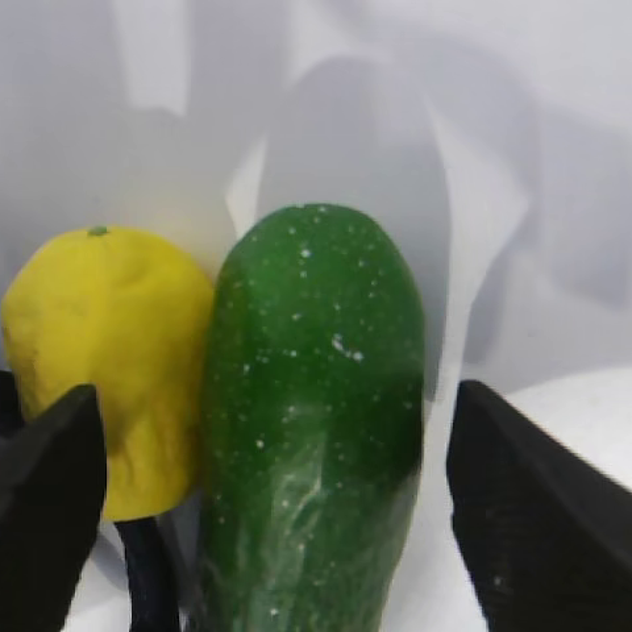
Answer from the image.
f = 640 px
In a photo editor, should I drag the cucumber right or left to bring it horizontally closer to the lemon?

left

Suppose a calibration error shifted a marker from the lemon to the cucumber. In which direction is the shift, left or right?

right

